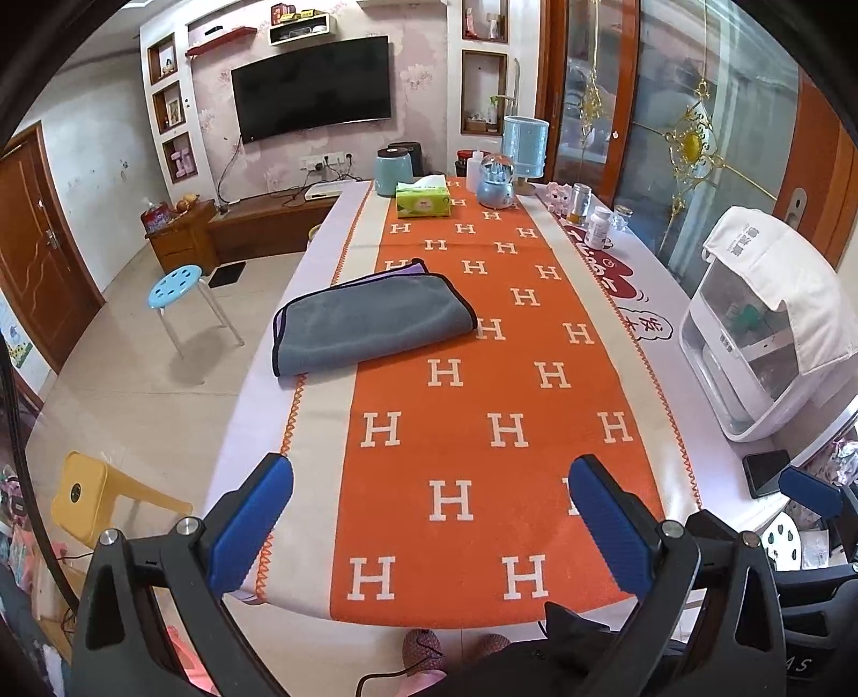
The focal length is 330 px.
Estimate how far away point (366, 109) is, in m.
1.680
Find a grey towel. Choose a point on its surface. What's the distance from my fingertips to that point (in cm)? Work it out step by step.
Where the fingertips would meet: at (426, 449), depth ≈ 13.1 cm
Grey towel: at (370, 322), depth ≈ 48.8 cm
Ahead = object depth - fingertip depth = 48.8 - 13.1 = 35.7 cm
Right of the fingertips ≈ -8.3 cm
Down from the fingertips ≈ -9.6 cm
Straight-line distance = √(ahead² + right² + down²) = √(35.7² + (-8.3)² + (-9.6)²) = 37.9 cm
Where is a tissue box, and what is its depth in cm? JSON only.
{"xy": [424, 199], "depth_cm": 73.0}
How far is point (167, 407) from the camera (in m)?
1.286
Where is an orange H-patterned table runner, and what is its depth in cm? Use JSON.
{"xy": [483, 429], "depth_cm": 38.1}
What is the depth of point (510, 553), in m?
0.283
